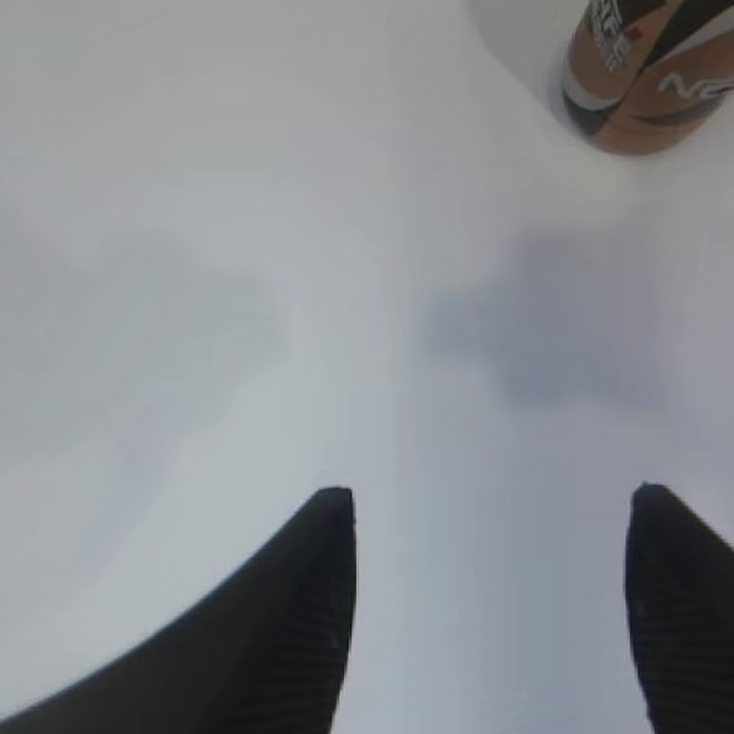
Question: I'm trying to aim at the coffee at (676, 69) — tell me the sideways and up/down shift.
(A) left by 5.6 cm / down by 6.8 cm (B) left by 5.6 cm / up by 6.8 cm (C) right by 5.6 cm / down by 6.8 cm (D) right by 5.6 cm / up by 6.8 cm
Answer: (D)

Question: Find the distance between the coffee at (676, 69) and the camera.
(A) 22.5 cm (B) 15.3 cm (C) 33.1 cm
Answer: (A)

